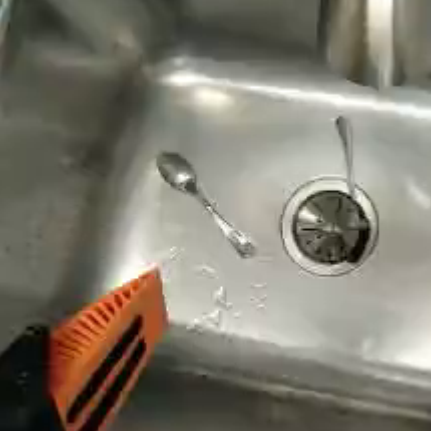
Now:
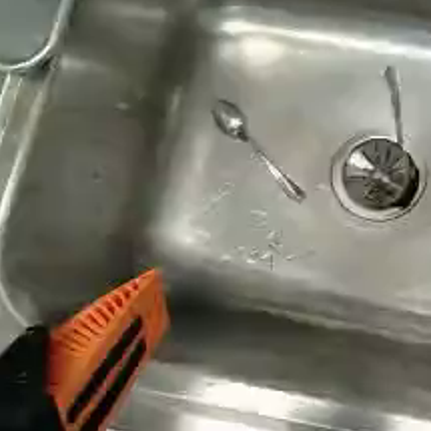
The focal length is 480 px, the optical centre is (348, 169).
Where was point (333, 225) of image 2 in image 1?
[284, 281]
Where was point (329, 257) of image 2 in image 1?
[278, 315]
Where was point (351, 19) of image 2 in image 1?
[300, 69]
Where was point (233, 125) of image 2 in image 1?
[180, 179]
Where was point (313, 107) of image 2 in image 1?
[263, 158]
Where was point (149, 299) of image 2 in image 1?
on the gripper
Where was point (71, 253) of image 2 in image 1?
out of view
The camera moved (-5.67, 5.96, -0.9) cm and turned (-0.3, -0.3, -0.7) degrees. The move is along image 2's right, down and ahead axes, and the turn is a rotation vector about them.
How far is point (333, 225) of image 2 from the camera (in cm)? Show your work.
Same point in image 1: (284, 281)
Lens distortion: small
Without the rotation = (284, 281) rotated by (0.3, 0.3, 0.7) degrees = (285, 278)
Shift in y = 278 - 225 = 53 px
Pixels from centre = 278 - 169 = 109 px
Depth = (focal length × move down - pixels from centre × move ahead) / shift = (480 × 5.96 - 109 × (-0.9)) / 53 = (2860.8 - (-98.1)) / 53 = 2958.9 / 53 = 55.8 cm
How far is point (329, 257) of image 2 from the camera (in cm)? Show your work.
Same point in image 1: (278, 315)
Lens distortion: small
Without the rotation = (278, 315) rotated by (0.3, 0.3, 0.7) degrees = (279, 311)
Shift in y = 311 - 257 = 54 px
Pixels from centre = 311 - 169 = 142 px
Depth = (focal length × move down - pixels from centre × move ahead) / shift = (480 × 5.96 - 142 × (-0.9)) / 54 = (2860.8 - (-127.8)) / 54 = 2988.6 / 54 = 55.3 cm
